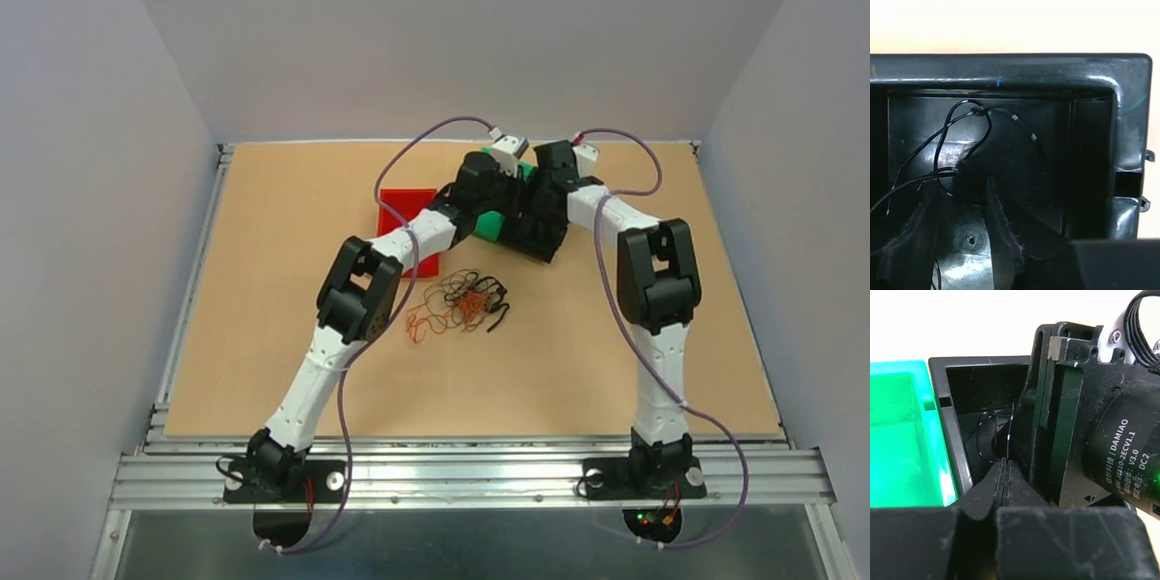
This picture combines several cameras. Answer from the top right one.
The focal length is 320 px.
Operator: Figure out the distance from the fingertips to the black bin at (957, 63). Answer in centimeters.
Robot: 7.4 centimeters
